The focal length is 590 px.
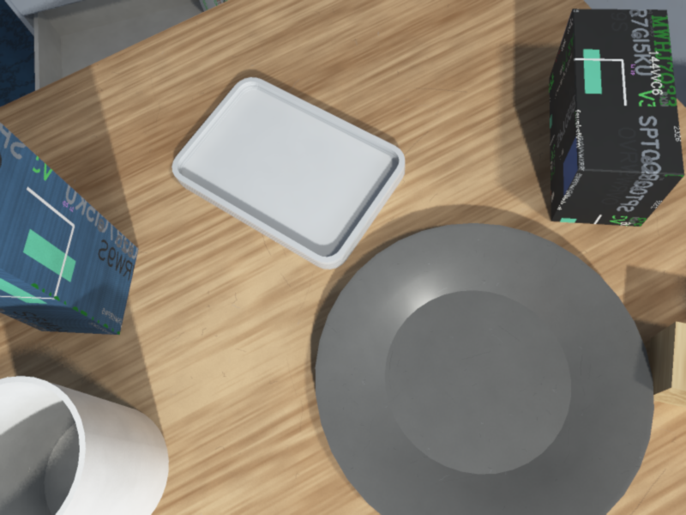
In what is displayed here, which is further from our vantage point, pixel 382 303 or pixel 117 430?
pixel 382 303

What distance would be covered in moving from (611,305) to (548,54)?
225 millimetres

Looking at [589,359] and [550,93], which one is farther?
[550,93]

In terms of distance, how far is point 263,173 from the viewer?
0.474 m

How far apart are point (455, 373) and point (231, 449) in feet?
0.526

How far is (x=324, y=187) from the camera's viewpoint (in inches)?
18.24

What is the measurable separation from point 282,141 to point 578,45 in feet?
0.757

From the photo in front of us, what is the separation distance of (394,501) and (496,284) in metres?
0.161

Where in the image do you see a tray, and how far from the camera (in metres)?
(291, 171), 0.472 metres

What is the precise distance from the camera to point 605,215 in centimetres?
41.7

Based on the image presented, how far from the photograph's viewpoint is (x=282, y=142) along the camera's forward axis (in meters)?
0.483

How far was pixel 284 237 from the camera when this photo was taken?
0.438 meters

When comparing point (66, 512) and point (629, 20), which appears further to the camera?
point (629, 20)

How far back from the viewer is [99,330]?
1.408 ft

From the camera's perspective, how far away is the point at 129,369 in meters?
0.427

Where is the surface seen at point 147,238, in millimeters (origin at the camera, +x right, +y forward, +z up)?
(-155, 466, 15)

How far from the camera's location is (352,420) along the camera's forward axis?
0.385 metres

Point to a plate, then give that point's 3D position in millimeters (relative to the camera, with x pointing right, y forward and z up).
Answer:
(484, 378), at (94, 395, -81)

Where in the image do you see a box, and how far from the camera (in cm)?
[613, 118], 37.7 cm

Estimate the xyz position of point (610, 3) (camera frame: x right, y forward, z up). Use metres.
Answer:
(0.259, 0.571, 0.246)
